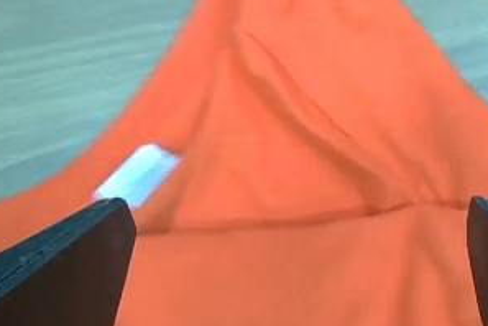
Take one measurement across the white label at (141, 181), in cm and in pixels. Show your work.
Physical span ~ 1.7 cm
Edge pixels: (123, 163), (152, 192)
Span in the image = sqrt((152 - 123)**2 + (192 - 163)**2) = 41 px
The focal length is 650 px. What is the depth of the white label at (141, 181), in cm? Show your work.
Depth = focal length * physical span / span in the image = 650 * 1.7 / 41 = 27.0 cm
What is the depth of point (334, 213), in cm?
26.3
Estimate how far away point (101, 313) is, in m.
0.133
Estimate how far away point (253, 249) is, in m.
0.258
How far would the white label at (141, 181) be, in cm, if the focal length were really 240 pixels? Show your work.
Depth = focal length * physical span / span in the image = 240 * 1.7 / 41 = 10.0 cm
